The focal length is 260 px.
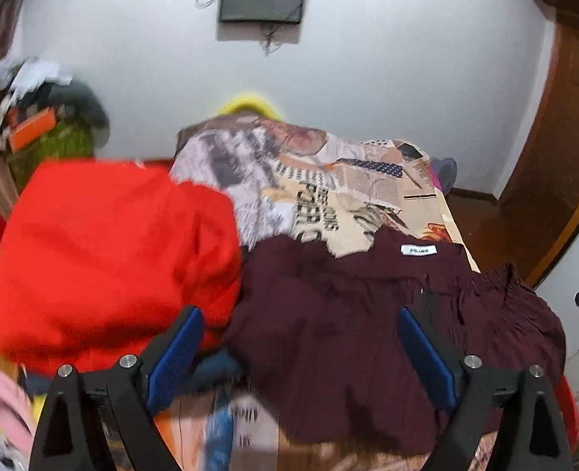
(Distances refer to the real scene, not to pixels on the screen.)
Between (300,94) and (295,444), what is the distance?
1.386 m

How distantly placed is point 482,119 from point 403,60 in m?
0.772

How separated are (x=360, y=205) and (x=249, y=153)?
28.1 cm

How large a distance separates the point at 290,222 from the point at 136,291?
32.1cm

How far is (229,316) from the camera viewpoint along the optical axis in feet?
0.602

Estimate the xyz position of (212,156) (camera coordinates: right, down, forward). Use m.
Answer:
(-0.168, -0.170, 0.517)

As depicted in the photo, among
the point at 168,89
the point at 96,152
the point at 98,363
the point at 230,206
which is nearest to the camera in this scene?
the point at 98,363

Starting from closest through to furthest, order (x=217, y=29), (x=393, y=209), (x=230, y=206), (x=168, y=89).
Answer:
(x=230, y=206) → (x=393, y=209) → (x=217, y=29) → (x=168, y=89)

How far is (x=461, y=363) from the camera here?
0.062 metres

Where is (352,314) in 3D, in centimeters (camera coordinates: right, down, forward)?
(6.9, 8.8, 27.0)

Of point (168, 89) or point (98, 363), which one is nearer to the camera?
point (98, 363)

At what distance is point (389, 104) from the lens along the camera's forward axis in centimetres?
124.8

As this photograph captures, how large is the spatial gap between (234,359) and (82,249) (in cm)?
15.0

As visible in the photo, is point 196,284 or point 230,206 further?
point 230,206

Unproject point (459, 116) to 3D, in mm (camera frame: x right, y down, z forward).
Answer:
(1106, -793, 1273)

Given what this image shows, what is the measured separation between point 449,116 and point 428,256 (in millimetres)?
1464

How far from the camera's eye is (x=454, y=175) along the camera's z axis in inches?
49.33

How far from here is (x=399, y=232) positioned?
374 millimetres

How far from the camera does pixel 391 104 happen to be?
1.245m

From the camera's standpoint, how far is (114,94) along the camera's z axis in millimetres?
1013

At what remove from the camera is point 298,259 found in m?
0.273

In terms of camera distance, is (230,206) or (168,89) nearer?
(230,206)

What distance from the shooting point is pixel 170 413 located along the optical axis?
24.3 centimetres
